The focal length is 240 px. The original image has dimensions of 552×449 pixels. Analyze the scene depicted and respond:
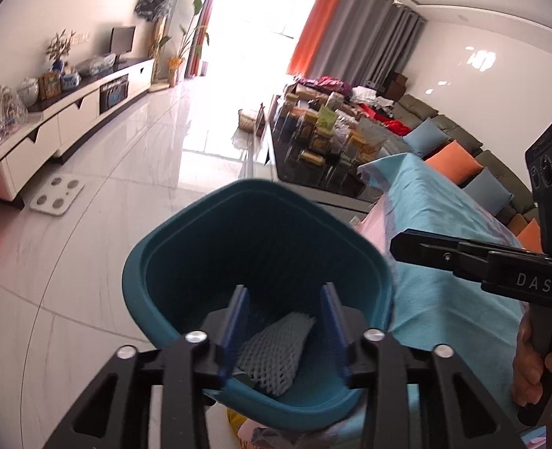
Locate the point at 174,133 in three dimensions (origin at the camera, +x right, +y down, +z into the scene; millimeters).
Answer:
(-759, -678, 1591)

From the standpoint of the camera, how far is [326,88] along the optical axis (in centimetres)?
233.9

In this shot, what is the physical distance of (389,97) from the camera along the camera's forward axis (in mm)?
2891

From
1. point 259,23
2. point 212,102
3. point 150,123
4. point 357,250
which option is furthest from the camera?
point 259,23

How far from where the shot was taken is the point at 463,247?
0.409 feet

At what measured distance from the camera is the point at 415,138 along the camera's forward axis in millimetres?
1981

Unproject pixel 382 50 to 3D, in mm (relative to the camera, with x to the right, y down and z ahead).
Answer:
(1570, -2635, 2645)

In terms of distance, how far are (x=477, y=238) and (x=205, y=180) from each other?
1.299m

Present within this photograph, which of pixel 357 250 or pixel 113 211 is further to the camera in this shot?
pixel 113 211

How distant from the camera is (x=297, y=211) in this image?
24.9cm

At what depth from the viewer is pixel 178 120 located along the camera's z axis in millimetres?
1773

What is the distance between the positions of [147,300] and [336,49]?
3.806 m

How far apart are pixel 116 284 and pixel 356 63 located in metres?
3.832

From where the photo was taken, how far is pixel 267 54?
10.112 ft

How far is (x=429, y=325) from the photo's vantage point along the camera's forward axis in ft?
0.433

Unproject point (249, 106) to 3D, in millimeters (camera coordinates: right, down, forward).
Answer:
(-301, -1305, 2416)

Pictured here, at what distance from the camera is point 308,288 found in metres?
0.285

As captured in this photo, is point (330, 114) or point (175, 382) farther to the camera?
point (330, 114)

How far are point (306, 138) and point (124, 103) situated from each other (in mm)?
1687

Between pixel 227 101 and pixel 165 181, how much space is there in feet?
5.484

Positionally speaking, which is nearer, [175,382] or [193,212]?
[175,382]

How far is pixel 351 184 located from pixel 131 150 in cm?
133.1

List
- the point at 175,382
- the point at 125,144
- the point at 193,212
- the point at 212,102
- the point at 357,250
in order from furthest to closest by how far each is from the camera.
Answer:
the point at 212,102, the point at 125,144, the point at 357,250, the point at 193,212, the point at 175,382
